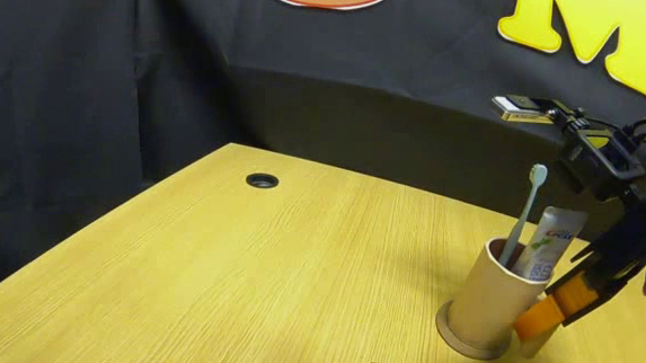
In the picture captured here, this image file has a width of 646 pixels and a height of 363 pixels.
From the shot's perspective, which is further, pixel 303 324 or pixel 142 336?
pixel 303 324

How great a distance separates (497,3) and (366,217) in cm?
47.0

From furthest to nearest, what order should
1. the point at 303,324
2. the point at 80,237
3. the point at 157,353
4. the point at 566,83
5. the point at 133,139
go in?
1. the point at 133,139
2. the point at 566,83
3. the point at 80,237
4. the point at 303,324
5. the point at 157,353

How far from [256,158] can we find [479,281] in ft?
1.521

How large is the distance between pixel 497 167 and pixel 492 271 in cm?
35.5

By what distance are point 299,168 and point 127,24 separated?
0.479m

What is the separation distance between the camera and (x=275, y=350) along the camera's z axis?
10.54 inches

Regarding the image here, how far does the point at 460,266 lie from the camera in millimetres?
427

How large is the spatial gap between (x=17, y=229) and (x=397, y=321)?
2.399 feet

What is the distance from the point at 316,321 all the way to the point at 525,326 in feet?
0.633

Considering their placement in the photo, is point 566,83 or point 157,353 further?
point 566,83

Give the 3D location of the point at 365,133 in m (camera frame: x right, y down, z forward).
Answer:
(0.076, -0.097, 0.629)

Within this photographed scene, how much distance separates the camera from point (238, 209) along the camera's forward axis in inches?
18.57

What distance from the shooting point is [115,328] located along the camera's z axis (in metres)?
0.244

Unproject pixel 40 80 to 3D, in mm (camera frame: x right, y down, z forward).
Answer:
(-502, -239, 490)

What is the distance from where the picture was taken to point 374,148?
2.085ft

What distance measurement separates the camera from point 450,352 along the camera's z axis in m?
0.293

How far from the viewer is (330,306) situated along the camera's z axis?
13.04 inches

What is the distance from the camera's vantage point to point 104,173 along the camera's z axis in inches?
26.01

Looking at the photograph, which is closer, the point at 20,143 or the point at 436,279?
the point at 436,279

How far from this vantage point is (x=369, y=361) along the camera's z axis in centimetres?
27.2

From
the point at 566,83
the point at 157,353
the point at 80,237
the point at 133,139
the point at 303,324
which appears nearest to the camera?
the point at 157,353

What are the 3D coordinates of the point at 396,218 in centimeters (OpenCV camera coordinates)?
(10.8, 5.9, 51.8)
